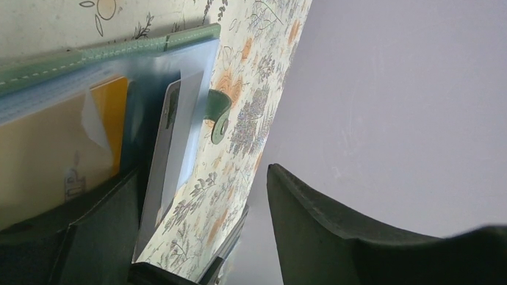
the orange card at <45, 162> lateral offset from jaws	Left: 0.041 metres
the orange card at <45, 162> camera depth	0.082 metres
